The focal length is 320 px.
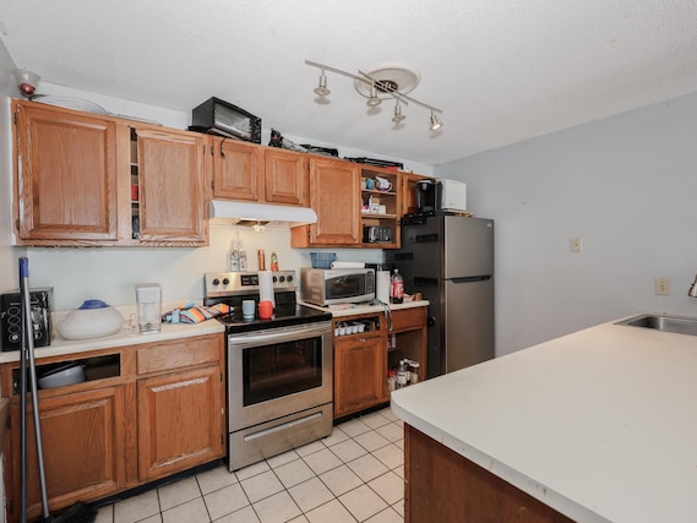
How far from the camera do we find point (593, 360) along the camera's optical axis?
1.23m

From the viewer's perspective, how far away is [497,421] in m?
0.77

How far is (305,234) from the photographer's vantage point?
2577mm

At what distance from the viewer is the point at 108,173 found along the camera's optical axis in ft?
5.78

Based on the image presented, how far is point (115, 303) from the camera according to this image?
6.62 feet

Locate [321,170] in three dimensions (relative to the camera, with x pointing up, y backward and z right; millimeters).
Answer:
(730, -2590, -227)

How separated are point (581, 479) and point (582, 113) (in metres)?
2.72

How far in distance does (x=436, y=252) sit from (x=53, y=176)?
103 inches

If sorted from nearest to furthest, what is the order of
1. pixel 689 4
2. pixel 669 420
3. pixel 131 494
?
1. pixel 669 420
2. pixel 689 4
3. pixel 131 494

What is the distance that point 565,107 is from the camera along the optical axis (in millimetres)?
2358

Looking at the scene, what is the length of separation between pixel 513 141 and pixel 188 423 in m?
3.39

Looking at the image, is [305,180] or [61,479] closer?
[61,479]

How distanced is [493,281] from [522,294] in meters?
0.29

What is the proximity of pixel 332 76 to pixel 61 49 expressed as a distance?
1.38 metres

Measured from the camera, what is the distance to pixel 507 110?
238 cm

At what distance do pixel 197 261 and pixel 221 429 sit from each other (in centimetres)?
114

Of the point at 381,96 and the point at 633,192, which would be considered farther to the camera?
the point at 633,192

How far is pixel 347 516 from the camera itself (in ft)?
5.31

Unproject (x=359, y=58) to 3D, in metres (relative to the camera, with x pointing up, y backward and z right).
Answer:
(1.05, -1.67, 0.05)

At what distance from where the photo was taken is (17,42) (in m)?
1.46

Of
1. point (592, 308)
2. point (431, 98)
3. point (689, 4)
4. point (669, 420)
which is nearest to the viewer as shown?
point (669, 420)

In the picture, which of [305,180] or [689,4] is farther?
[305,180]

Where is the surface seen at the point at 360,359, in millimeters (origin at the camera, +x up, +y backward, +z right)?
(-761, -2523, 85)
